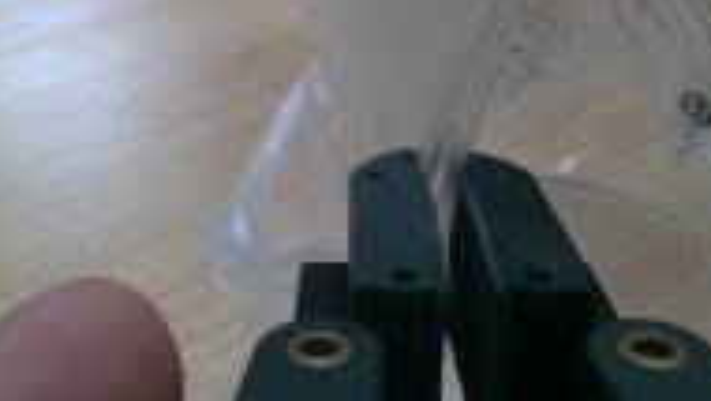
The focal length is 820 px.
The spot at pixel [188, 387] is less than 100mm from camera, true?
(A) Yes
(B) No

(B)

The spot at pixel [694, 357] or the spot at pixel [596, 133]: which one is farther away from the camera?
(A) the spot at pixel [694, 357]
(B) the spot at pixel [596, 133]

(B)

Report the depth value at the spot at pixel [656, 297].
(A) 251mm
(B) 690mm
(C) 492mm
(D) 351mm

(A)

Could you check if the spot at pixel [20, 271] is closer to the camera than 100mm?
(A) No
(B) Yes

(A)

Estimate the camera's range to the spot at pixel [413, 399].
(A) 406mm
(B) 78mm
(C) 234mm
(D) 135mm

(B)

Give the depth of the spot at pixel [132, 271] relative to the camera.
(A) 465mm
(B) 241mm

(B)

